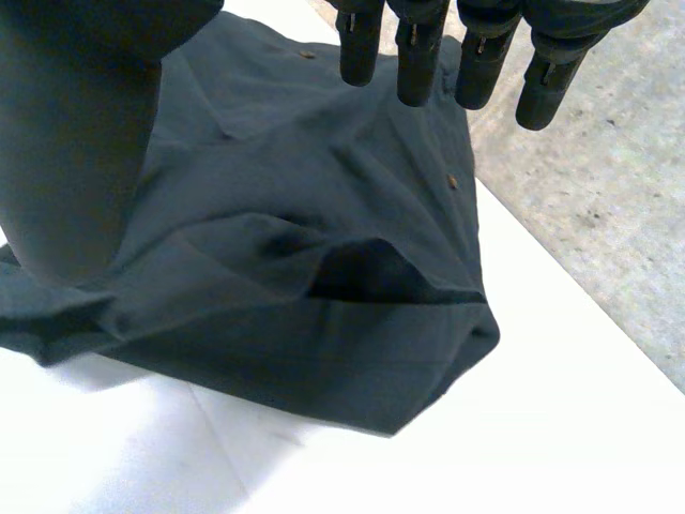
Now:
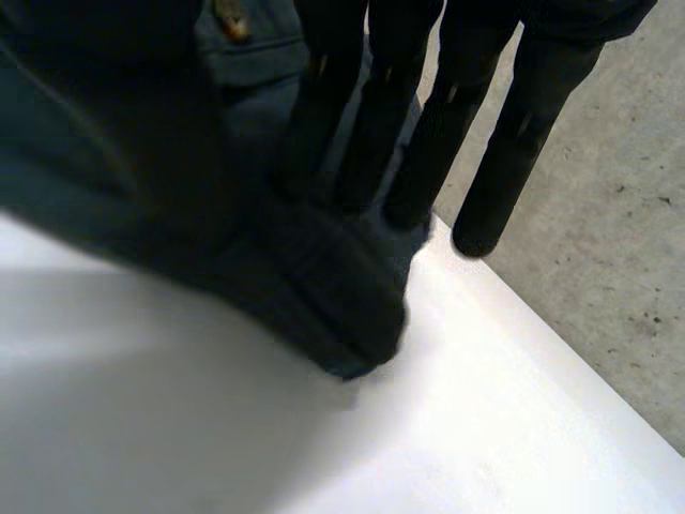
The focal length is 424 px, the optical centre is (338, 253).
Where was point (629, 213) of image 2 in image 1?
[584, 133]
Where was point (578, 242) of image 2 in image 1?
[544, 157]
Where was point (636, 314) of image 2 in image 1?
[582, 212]
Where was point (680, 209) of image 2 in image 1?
[620, 129]
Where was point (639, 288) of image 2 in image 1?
[586, 192]
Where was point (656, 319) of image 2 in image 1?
[596, 215]
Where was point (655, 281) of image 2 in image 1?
[597, 186]
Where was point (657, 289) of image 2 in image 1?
[598, 193]
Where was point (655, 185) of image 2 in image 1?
[604, 110]
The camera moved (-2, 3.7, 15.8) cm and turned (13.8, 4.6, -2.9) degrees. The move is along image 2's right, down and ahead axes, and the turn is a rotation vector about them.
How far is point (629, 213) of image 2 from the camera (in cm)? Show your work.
In image 1: (584, 133)
Lens distortion: small
Corrected for the turn = (584, 133) rotated by (-13.8, -4.6, 2.9) degrees = (536, 252)
Parallax in x = 536 - 629 = -93 px
Pixels from centre = 536 - 338 = 198 px
Depth = (focal length * move right - pixels from centre * move ahead) / parallax = (424 * (-2) - 198 * 15.8) / (-93) = (-848 - 3128.4) / (-93) = -3976.4 / (-93) = 42.8 cm
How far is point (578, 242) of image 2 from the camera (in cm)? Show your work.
In image 1: (544, 157)
Lens distortion: small
Corrected for the turn = (544, 157) rotated by (-13.8, -4.6, 2.9) degrees = (501, 271)
Parallax in x = 501 - 578 = -77 px
Pixels from centre = 501 - 338 = 163 px
Depth = (focal length * move right - pixels from centre * move ahead) / parallax = (424 * (-2) - 163 * 15.8) / (-77) = (-848 - 2575.4) / (-77) = -3423.4 / (-77) = 44.5 cm
